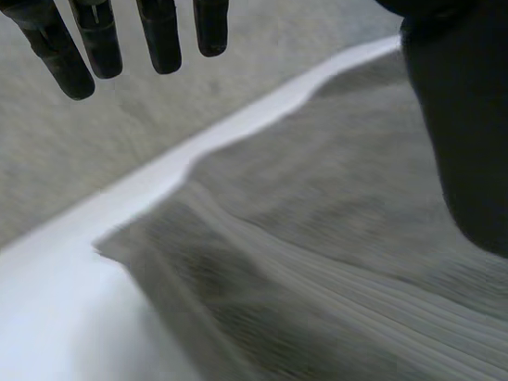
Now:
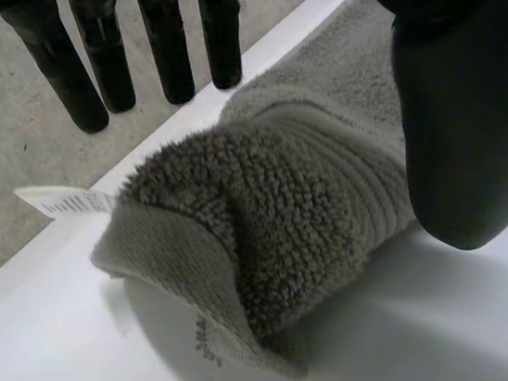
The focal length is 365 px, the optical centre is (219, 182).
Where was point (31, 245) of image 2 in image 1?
out of view
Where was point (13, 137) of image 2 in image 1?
[2, 164]
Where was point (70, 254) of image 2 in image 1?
[33, 271]
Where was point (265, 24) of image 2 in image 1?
[233, 107]
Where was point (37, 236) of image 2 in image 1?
[2, 251]
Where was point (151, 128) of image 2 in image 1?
[121, 175]
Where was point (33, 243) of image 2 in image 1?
out of view
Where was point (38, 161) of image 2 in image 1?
[18, 187]
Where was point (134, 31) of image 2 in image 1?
[123, 96]
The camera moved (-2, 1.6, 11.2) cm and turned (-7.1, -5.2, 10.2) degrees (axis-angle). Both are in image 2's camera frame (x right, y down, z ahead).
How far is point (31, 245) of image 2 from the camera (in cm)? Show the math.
In image 1: out of view, so can't triangulate
Depth by eye: about 48.0 cm
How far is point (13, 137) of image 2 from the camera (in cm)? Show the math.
In image 1: (2, 164)
Lens distortion: small
Without the rotation = (2, 164) rotated by (7.1, 5.2, -10.2) degrees = (39, 155)
Disparity in x = 39 - 13 = 26 px
Pixels from centre = 39 - 219 = -180 px
Depth = (focal length * move right - pixels from centre * move ahead) / disparity = (365 * (-2) - (-180) * 11.2) / 26 = (-730 - (-2016)) / 26 = 1286 / 26 = 49.5 cm
